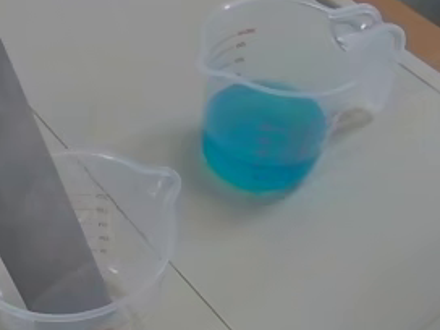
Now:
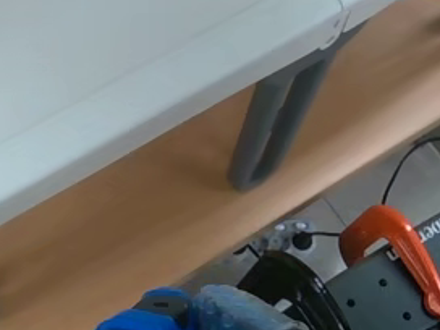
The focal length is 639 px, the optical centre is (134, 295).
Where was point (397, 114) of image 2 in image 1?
out of view
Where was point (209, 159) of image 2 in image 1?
out of view
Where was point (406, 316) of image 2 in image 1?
out of view
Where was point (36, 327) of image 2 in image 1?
out of view
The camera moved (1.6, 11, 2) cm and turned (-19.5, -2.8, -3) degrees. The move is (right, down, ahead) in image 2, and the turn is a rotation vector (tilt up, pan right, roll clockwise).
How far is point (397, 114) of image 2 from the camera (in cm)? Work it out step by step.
In image 1: out of view, so can't triangulate
Depth by eye: about 52.8 cm
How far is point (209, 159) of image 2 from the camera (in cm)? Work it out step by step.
In image 1: out of view, so can't triangulate
Depth by eye: about 51.5 cm
